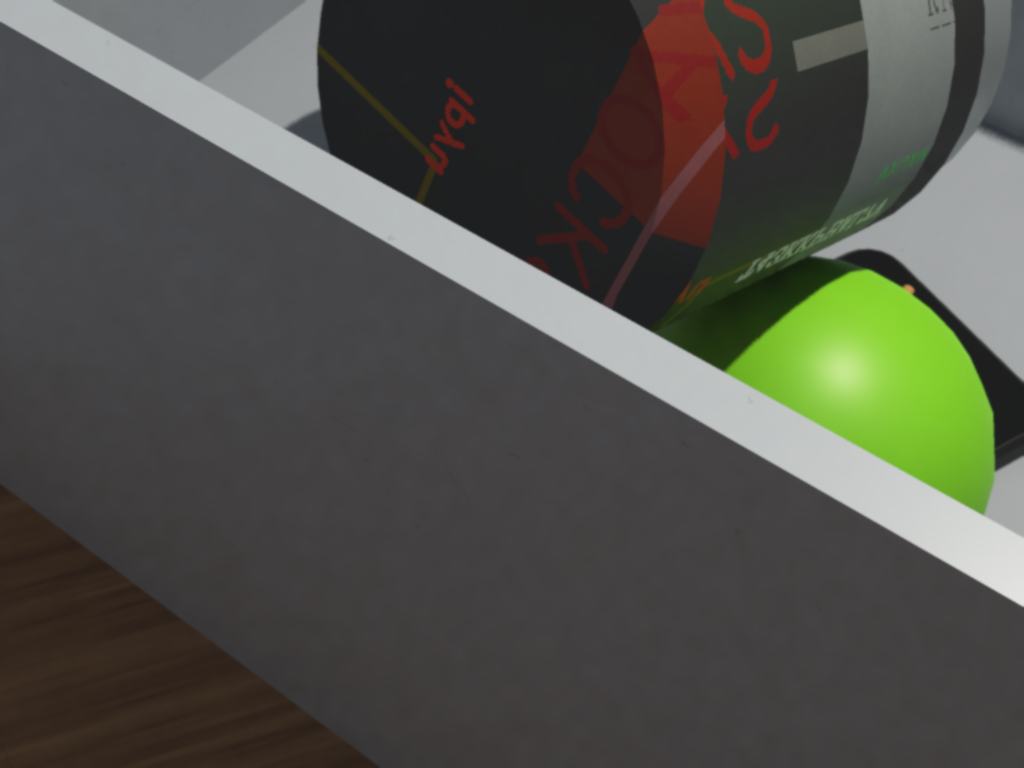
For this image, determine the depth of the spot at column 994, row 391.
35.6 cm
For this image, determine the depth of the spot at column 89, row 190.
21.2 cm
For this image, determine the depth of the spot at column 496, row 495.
19.5 cm
